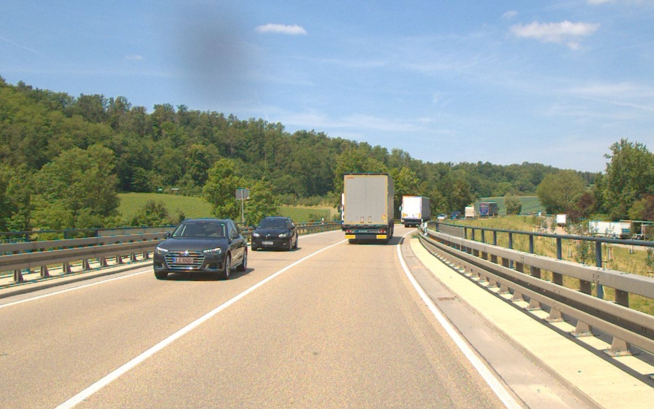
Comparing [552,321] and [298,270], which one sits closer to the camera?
[552,321]

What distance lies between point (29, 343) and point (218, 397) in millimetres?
3994

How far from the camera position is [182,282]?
18.6 m

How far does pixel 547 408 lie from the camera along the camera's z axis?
6.33 m

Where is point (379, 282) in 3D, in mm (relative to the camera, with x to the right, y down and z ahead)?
(1276, 1829, 18773)

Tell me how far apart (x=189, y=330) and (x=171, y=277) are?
948 cm

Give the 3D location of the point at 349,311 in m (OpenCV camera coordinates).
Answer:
(0.37, 1.71, 12.92)

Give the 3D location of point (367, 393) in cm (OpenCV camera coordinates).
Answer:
(36, 161, 687)

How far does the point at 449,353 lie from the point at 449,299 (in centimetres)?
603

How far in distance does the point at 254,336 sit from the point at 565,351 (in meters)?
3.96

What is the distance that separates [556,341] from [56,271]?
1512 centimetres

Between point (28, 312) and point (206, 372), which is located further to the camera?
point (28, 312)

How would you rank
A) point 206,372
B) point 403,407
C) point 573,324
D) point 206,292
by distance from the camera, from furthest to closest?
point 206,292, point 573,324, point 206,372, point 403,407

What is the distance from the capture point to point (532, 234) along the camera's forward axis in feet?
54.8

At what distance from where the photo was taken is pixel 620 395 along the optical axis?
6262 mm

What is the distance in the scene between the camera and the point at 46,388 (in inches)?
280

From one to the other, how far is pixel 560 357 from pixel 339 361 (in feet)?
7.69

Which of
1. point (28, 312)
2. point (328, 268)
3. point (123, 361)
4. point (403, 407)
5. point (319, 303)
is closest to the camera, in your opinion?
point (403, 407)

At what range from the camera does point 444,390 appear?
6928 millimetres

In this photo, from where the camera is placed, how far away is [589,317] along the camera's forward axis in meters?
8.16

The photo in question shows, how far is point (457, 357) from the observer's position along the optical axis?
8.62 m

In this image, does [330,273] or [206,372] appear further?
[330,273]

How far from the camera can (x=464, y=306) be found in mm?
13766
